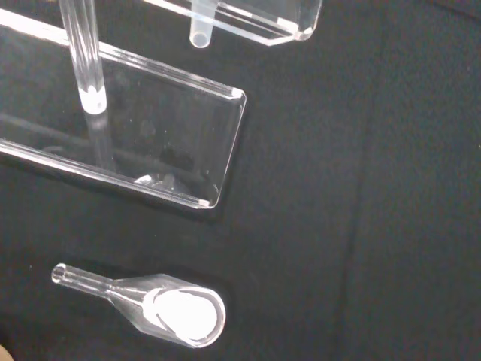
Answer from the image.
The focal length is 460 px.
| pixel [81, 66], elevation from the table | 2.5 inches |
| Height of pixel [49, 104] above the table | 0.0 inches |
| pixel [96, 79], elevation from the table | 1.8 inches |
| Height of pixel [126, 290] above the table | 0.6 inches |
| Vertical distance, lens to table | 12.0 inches |
